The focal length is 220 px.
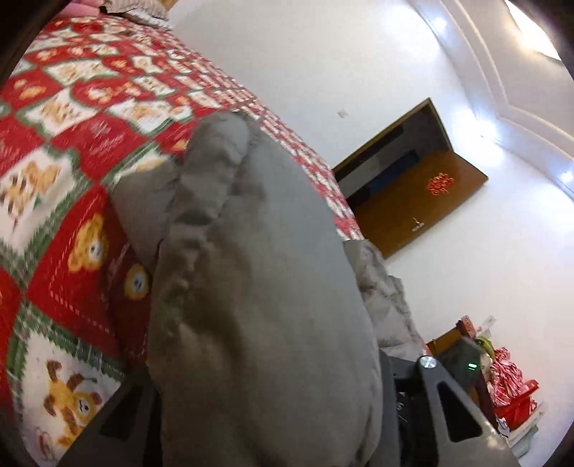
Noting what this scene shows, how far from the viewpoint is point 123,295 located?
3.40 inches

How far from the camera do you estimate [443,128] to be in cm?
179.7

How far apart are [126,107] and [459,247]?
2.156 m

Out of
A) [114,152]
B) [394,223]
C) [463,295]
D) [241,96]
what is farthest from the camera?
[394,223]

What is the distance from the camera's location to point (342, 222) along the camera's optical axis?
620 millimetres

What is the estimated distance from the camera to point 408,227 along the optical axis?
2002mm

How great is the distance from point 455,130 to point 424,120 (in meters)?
0.425

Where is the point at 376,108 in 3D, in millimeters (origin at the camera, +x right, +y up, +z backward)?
(866, 1381, -1733)

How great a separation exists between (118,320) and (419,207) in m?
2.455

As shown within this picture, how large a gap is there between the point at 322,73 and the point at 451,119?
1.615m

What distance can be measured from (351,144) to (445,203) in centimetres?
114.5

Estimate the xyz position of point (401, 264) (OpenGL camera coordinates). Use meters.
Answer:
(1.080, -0.166, -1.918)

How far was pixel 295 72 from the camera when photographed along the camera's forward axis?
150.3 cm

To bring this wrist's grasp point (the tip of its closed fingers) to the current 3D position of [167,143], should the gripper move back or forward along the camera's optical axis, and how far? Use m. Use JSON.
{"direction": "forward", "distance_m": 0.056}

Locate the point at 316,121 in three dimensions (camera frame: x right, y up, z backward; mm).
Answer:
(265, 1206, -1837)

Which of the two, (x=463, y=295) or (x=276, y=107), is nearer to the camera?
(x=463, y=295)

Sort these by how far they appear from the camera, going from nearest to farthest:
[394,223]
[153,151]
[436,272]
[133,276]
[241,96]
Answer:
[133,276] < [153,151] < [241,96] < [436,272] < [394,223]

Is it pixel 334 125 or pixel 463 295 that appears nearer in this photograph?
pixel 463 295

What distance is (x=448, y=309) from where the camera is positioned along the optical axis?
52.09 inches

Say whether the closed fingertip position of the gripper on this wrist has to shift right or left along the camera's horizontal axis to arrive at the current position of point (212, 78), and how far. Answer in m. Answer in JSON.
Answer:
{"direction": "left", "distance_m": 0.274}

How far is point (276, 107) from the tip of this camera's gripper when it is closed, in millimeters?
2075

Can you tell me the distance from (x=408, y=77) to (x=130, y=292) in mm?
2562

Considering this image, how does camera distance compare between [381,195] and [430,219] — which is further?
[381,195]

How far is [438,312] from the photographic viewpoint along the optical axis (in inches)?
54.20

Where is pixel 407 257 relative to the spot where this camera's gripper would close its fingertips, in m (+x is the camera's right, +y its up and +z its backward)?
(1.145, -0.063, -1.771)

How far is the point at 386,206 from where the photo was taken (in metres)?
2.353

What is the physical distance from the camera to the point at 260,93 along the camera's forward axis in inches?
63.81
